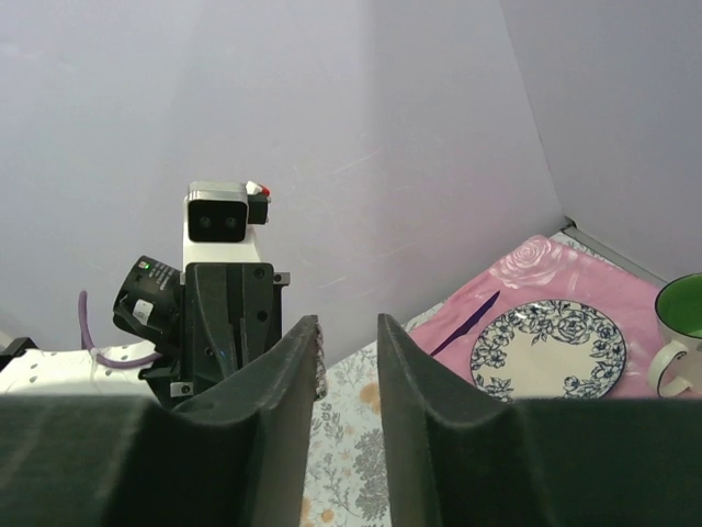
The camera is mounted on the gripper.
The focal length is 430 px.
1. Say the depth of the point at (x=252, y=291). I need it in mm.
297 millimetres
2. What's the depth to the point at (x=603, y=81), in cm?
57.2 centimetres
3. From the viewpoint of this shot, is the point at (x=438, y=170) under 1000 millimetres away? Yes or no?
Yes
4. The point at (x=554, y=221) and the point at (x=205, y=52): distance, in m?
0.722 metres
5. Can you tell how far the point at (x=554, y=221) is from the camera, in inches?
35.1 inches
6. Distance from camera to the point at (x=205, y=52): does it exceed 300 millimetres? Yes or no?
Yes
